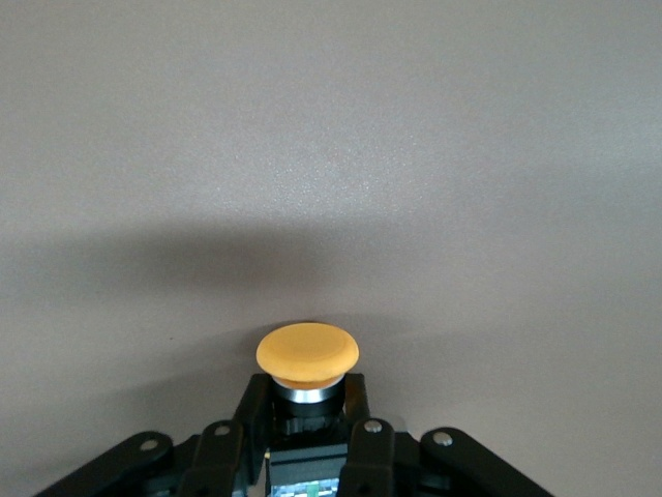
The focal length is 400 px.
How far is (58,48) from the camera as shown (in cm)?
15.8

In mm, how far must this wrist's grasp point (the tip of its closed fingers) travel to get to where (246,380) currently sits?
32

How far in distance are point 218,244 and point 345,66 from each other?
0.095 m

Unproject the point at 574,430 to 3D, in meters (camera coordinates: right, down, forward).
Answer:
(0.124, 0.092, 0.203)

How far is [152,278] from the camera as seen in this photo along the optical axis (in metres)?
0.169

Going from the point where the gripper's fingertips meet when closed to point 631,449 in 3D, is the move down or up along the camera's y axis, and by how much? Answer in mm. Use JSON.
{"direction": "down", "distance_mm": 45}

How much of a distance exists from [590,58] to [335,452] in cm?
21.1

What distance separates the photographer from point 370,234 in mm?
181

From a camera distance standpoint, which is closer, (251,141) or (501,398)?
(251,141)

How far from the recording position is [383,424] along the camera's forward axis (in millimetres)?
117

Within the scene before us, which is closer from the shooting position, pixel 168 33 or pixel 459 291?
pixel 168 33

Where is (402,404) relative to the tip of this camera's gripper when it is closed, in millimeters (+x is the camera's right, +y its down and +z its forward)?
(44, 13, 25)

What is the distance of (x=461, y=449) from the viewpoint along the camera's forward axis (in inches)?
4.09

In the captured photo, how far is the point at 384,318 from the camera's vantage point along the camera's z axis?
0.185 m

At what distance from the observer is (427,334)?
0.188m

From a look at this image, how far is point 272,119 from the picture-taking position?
172mm

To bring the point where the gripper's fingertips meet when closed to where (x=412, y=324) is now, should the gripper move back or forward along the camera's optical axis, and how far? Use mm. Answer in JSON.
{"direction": "forward", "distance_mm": 23}

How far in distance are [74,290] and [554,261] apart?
21.8cm

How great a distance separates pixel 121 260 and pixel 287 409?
9.2 cm

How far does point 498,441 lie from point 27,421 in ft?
0.701

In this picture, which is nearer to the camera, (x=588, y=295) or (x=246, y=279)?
(x=246, y=279)

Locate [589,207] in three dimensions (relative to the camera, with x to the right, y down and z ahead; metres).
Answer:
(0.126, -0.021, 0.196)

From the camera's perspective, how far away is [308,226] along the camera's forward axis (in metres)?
0.177

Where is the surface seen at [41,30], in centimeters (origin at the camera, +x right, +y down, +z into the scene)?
(-11.5, -8.7, 15.7)

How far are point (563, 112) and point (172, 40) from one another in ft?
0.589
